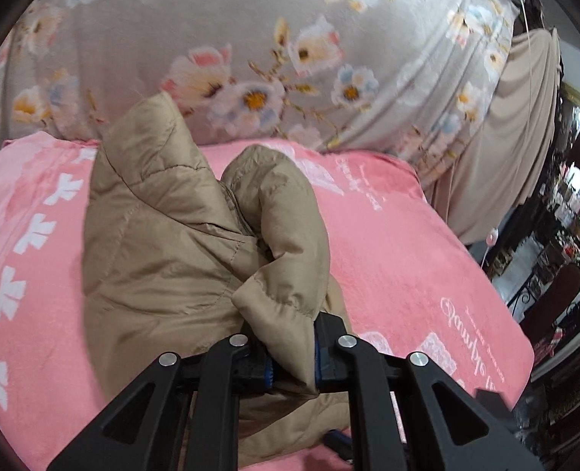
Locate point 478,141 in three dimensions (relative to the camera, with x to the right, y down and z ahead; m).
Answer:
(0.729, -0.365, 0.630)

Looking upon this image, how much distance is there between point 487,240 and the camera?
498mm

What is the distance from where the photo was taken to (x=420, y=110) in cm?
66.9

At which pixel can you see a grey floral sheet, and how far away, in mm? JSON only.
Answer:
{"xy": [255, 64], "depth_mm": 469}

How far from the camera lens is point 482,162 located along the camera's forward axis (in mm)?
680

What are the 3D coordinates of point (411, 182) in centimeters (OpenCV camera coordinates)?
(46.4, -20.4, 79.7)

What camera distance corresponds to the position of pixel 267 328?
75 millimetres

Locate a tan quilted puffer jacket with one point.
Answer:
(172, 235)

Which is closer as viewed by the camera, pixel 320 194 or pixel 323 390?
pixel 323 390

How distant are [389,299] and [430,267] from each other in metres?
0.19

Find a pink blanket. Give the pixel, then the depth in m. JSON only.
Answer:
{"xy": [408, 254], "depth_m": 0.489}

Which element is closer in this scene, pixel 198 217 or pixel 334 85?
pixel 198 217

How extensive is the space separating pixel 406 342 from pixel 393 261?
0.612 ft

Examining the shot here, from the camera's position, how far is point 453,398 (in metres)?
0.04

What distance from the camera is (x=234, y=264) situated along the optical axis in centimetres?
13.7

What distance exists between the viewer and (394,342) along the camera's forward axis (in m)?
0.31

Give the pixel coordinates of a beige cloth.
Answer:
[522,121]

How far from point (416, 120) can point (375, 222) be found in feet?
1.63

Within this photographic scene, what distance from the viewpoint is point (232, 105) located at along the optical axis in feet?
1.80

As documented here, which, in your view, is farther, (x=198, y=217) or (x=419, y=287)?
(x=419, y=287)

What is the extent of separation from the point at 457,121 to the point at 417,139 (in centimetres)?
19.1
